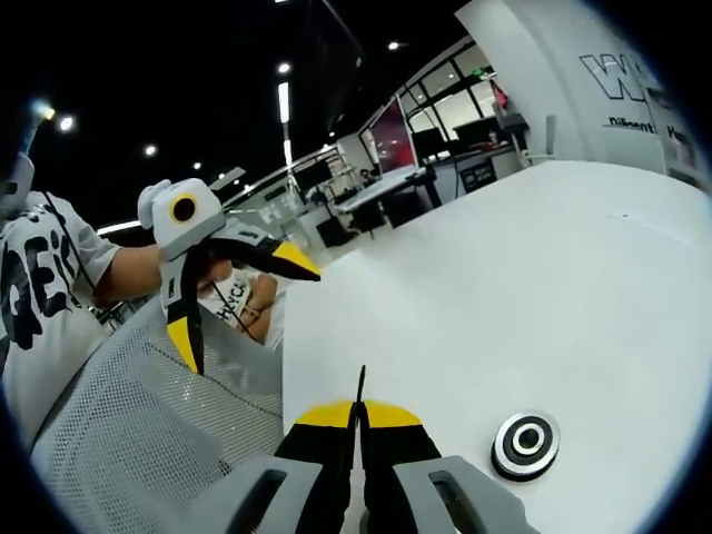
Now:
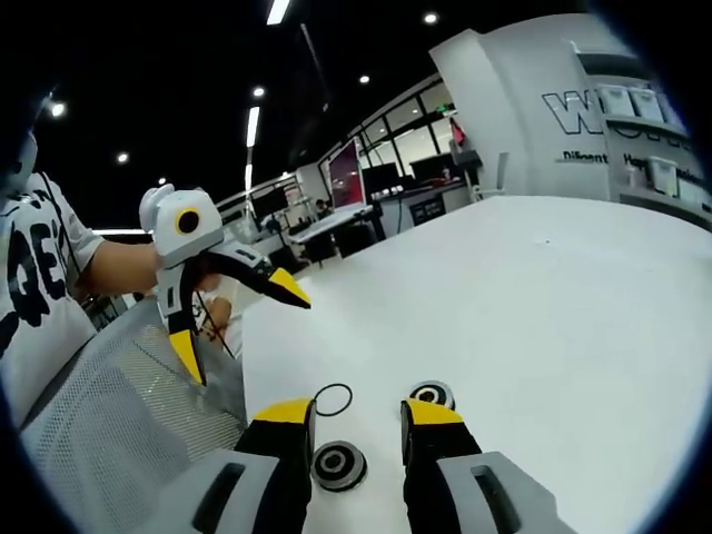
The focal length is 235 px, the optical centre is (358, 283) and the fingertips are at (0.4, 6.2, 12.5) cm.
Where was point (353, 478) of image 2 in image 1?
out of view
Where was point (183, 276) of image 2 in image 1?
[185, 265]
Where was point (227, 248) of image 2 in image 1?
[230, 231]
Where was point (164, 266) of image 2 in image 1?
[166, 258]
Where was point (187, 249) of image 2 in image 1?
[187, 238]
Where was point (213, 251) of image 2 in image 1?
[216, 237]
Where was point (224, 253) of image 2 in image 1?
[227, 236]
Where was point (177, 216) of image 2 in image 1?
[171, 206]
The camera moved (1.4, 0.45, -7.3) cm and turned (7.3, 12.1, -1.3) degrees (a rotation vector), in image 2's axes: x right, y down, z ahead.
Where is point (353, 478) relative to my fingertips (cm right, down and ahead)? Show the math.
Match in image 1: out of view, so can't triangulate
Depth by eye ~ 12.1 cm
Right of the camera ~ -0.3 cm
Down from the camera ~ 13.4 cm
From the fingertips = (right, down, depth) - fingertips = (-0.3, 13.4, 12.1) - (0.4, 6.2, 12.5) = (-0.7, 7.2, -0.4) cm
Between the fingers? no
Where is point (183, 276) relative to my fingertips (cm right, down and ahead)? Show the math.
Match in image 1: (185, 265)
Lens distortion: significant, but it mostly cancels in the depth
With the camera's turn undone = (185, 265) rotated by (-7.3, -12.1, 1.3) degrees = (94, 289)
Disparity in x = 94 - 183 = -89 px
Pixels from centre = 94 - 358 = -264 px
Depth = (focal length * move right - pixels from centre * move ahead) / disparity = (235 * 1.4 - (-264) * (-7.3)) / (-89) = (329 - 1927.2) / (-89) = -1598.2 / (-89) = 18.0 cm
Right of the camera ~ -16.8 cm
Down from the camera ~ -0.7 cm
From the fingertips = (right, down, depth) - fingertips = (-16.8, -0.7, 18.0) - (0.4, 6.2, 12.5) = (-17.2, -6.9, 5.5) cm
Between the fingers? no
